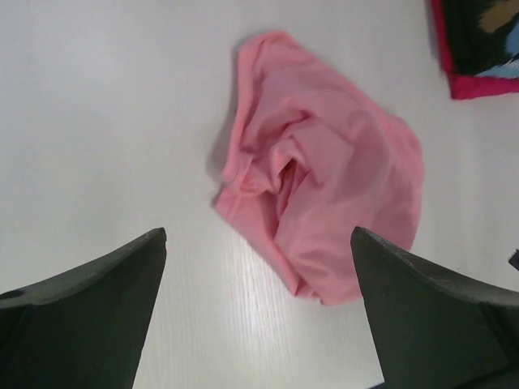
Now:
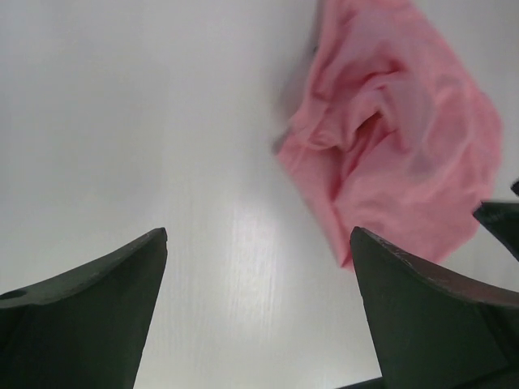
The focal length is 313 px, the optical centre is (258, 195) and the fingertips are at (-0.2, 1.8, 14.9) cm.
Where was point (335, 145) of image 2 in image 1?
[265, 190]
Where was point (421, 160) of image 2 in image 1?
[346, 190]
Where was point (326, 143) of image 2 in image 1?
[257, 190]
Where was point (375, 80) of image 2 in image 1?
[290, 129]
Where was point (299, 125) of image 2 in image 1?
[230, 178]
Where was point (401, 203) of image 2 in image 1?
[334, 231]
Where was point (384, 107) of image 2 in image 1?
[295, 153]
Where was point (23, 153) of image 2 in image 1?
out of view
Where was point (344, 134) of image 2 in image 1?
[271, 180]
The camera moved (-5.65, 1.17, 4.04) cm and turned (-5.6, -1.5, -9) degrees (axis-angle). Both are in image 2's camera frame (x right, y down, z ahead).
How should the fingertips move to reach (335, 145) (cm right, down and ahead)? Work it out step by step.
Match in image 1: (265, 190)
Lens distortion: small
Corrected for the turn = (265, 190) rotated by (5.6, 1.5, 9) degrees = (276, 161)
Disparity in x = 276 - 335 = -59 px
Pixels from centre = 276 - 258 = 18 px
Depth = (focal length × move right - pixels from centre × move ahead) / disparity = (313 × (-5.65) - 18 × 4.04) / (-59) = (-1768.45 - 72.72) / (-59) = -1841.17 / (-59) = 31.2 cm
Right of the camera = (x - centre x) × depth / focal length = (335 - 258) × 31.2 / 313 = 7.7 cm
Down from the camera = (y - centre y) × depth / focal length = (145 - 195) × 31.2 / 313 = -5.0 cm
From the fingertips = (right, down, depth) - fingertips = (7.7, -5.0, 31.2) - (-0.2, 1.8, 14.9) = (7.9, -6.8, 16.3) cm
Between the fingers? no
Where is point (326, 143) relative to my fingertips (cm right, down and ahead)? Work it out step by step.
Match in image 1: (257, 190)
Lens distortion: small
Corrected for the turn = (257, 190) rotated by (5.6, 1.5, 9) degrees = (268, 160)
Disparity in x = 268 - 326 = -58 px
Pixels from centre = 268 - 258 = 10 px
Depth = (focal length × move right - pixels from centre × move ahead) / disparity = (313 × (-5.65) - 10 × 4.04) / (-58) = (-1768.45 - 40.4) / (-58) = -1808.85 / (-58) = 31.2 cm
Right of the camera = (x - centre x) × depth / focal length = (326 - 258) × 31.2 / 313 = 6.8 cm
Down from the camera = (y - centre y) × depth / focal length = (143 - 195) × 31.2 / 313 = -5.2 cm
From the fingertips = (right, down, depth) - fingertips = (6.8, -5.2, 31.2) - (-0.2, 1.8, 14.9) = (7.0, -7.0, 16.3) cm
Between the fingers? no
